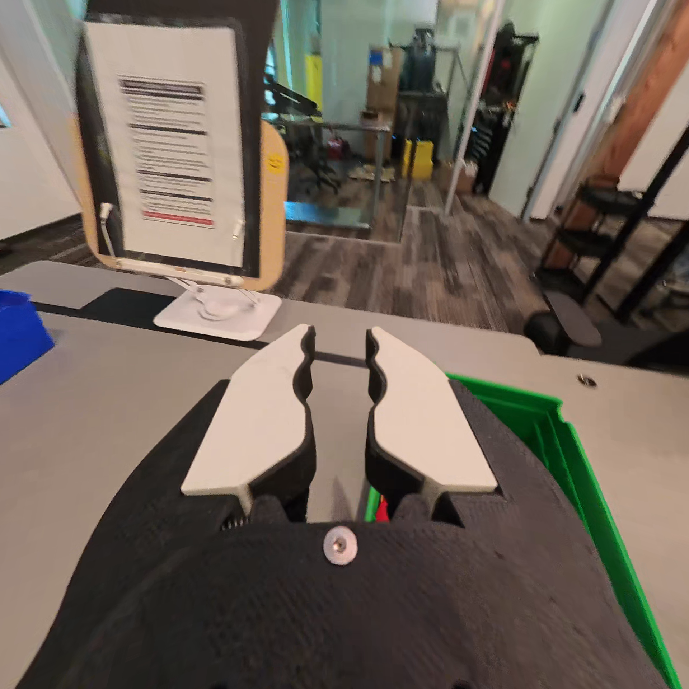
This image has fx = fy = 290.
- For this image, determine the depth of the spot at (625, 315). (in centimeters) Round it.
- 194 cm.
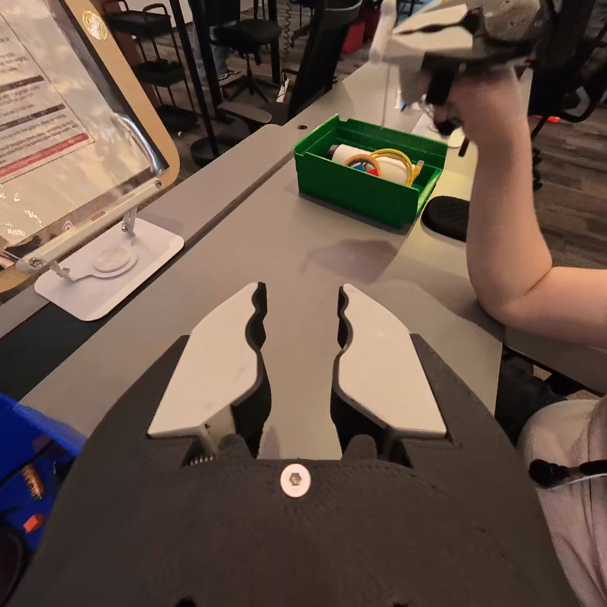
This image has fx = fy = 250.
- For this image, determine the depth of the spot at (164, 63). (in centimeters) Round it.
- 201 cm.
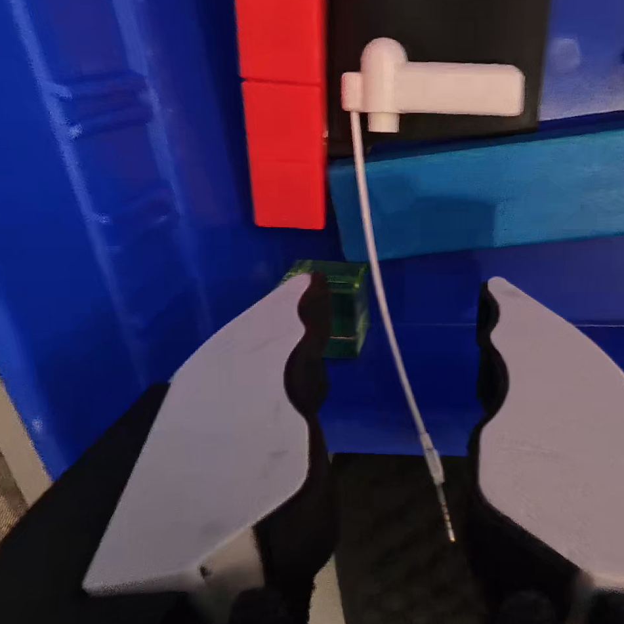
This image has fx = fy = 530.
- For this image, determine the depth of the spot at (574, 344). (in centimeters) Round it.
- 9 cm.
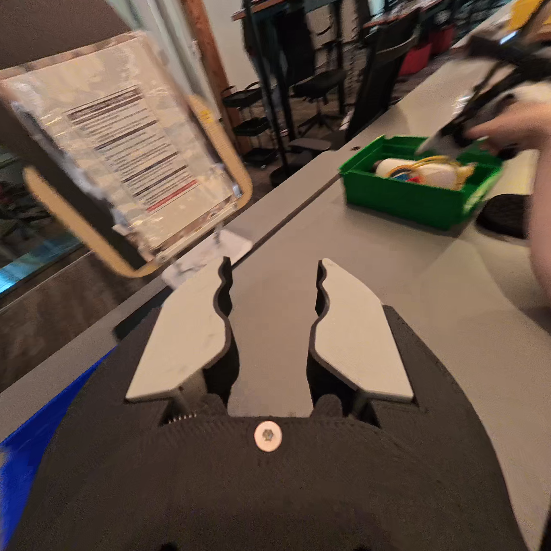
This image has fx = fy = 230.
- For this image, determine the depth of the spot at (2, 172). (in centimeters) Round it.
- 393 cm.
